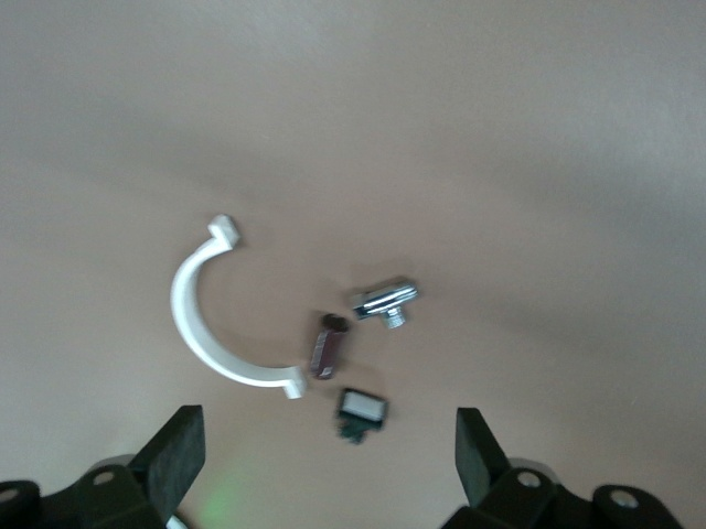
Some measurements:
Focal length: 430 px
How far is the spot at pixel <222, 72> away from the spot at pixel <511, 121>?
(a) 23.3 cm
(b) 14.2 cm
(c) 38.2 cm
a
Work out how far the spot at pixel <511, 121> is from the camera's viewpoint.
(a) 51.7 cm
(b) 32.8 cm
b
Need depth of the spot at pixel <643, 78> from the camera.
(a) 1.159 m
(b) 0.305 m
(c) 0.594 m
b
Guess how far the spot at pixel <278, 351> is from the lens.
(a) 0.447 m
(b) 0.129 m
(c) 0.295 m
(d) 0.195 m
a
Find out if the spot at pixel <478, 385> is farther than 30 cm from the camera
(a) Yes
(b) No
a
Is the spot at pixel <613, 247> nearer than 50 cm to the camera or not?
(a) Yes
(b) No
a
